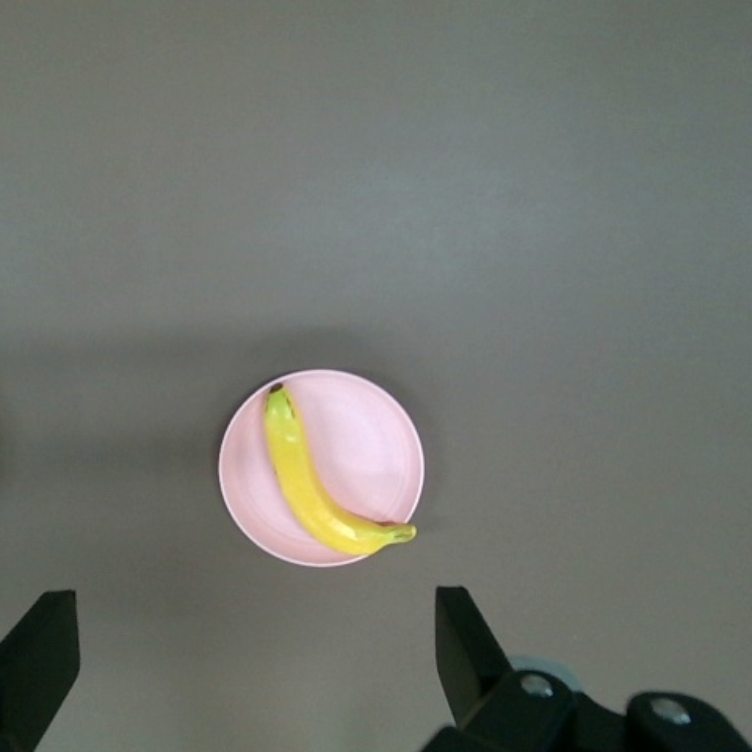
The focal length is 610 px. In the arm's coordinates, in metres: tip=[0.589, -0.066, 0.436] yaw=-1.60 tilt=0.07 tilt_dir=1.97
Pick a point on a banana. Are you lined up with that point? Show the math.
Banana: at (315, 489)
Spot straight below the gripper: (308, 377)
Gap right in the picture ≈ 0.007 m
Gap up in the picture ≈ -0.104 m
Picture right, in the arm's axes = (cos(yaw), sin(yaw)) = (cos(-1.60), sin(-1.60)) = (-0.029, -1.000)
Picture up, in the arm's axes = (-sin(yaw), cos(yaw)) = (1.000, -0.029)
Move = gap right · picture right + gap up · picture up = 0.007 · (-0.029, -1.000) + (-0.104) · (1.000, -0.029) = (-0.104, -0.004) m
Target = tip + move = (0.589, -0.066) + (-0.104, -0.004) = (0.485, -0.070) m
Length of the move = √((-0.104)² + (-0.004)²) = 0.104 m
Lined up (within 0.02 m)? 0.104 ≥ 0.02, so no
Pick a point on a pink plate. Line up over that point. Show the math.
Pink plate: at (379, 431)
Spot straight below the gripper: (308, 377)
Gap right in the picture ≈ 0.069 m
Gap up in the picture ≈ -0.054 m
Picture right, in the arm's axes = (cos(yaw), sin(yaw)) = (cos(-1.60), sin(-1.60)) = (-0.029, -1.000)
Picture up, in the arm's axes = (-sin(yaw), cos(yaw)) = (1.000, -0.029)
Move = gap right · picture right + gap up · picture up = 0.069 · (-0.029, -1.000) + (-0.054) · (1.000, -0.029) = (-0.056, -0.067) m
Target = tip + move = (0.589, -0.066) + (-0.056, -0.067) = (0.533, -0.133) m
Length of the move = √((-0.056)² + (-0.067)²) = 0.087 m
Lined up already (within 0.02 m)? 0.087 ≥ 0.02, so no
